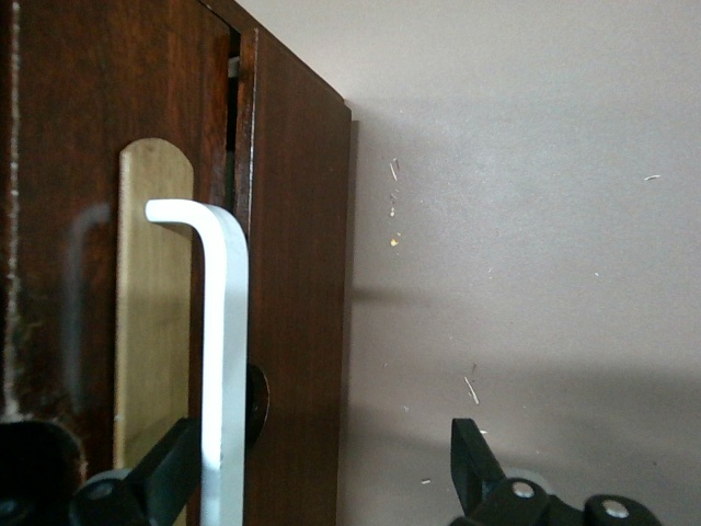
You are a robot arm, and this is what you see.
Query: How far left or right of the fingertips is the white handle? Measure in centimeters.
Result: left 3.0
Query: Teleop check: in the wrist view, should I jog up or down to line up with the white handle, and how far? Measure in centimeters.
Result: up 7.6
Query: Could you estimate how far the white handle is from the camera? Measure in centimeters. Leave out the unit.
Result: 13.0
